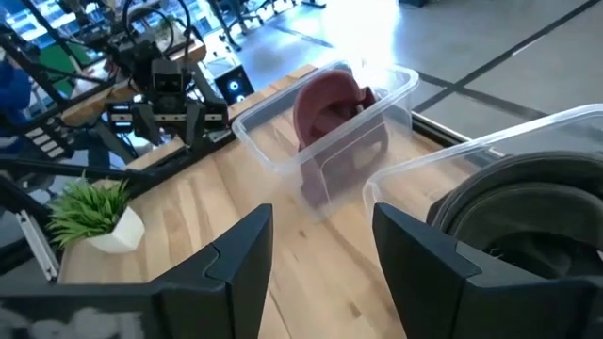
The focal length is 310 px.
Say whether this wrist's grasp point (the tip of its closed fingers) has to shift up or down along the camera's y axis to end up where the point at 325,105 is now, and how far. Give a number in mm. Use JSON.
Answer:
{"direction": "up", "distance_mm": 113}

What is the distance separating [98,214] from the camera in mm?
520

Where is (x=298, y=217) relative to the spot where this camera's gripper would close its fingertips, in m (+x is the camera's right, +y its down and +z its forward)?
(-0.014, 0.061, 0.403)

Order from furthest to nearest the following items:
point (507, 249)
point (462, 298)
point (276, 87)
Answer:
point (276, 87) → point (507, 249) → point (462, 298)

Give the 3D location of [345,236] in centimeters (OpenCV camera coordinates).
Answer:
(6.7, 9.9, 45.6)

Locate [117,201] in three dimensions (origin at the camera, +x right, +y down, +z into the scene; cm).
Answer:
(-32.9, 5.5, 54.8)

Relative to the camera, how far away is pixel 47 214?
647mm

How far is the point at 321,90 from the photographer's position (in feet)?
1.40

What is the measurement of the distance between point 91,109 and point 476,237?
172.7cm

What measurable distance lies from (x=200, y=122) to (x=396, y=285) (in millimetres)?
473

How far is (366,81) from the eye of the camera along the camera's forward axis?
0.53 metres

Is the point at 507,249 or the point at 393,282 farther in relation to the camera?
the point at 507,249

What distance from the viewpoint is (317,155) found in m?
0.40

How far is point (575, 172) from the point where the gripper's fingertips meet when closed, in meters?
0.22

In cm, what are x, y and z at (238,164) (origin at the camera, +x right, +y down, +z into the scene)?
(-13.6, -1.3, 68.0)

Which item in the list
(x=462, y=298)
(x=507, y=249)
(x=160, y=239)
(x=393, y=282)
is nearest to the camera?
(x=462, y=298)

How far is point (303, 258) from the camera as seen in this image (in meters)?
0.45

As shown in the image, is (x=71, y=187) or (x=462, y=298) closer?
(x=462, y=298)

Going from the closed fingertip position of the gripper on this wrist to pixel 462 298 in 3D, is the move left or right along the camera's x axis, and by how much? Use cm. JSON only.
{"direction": "right", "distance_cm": 2.1}

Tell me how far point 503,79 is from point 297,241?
1.90 meters

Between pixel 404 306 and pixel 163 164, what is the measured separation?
769mm

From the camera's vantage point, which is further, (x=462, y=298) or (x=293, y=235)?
(x=293, y=235)

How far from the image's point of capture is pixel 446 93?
187.8cm

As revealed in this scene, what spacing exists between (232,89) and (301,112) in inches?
85.55

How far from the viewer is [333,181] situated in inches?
18.15

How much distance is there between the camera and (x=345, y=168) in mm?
457

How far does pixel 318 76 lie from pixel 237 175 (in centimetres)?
32.0
